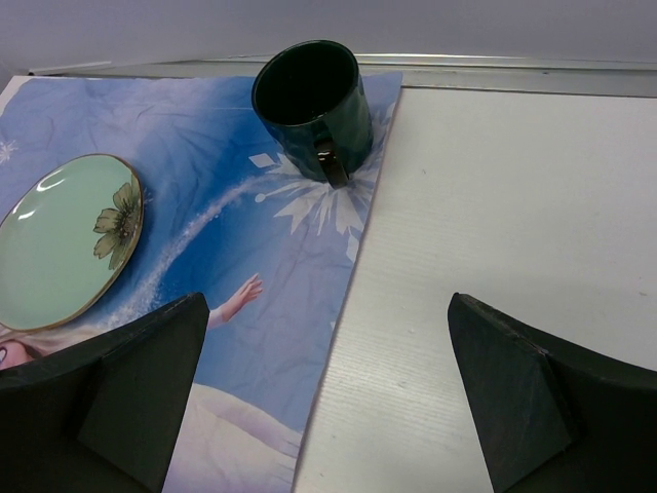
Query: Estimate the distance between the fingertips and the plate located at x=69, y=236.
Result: 39.9 centimetres.
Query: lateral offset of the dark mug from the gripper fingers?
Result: Left: 1.6 centimetres.
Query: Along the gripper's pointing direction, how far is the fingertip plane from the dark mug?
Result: 25.8 centimetres.
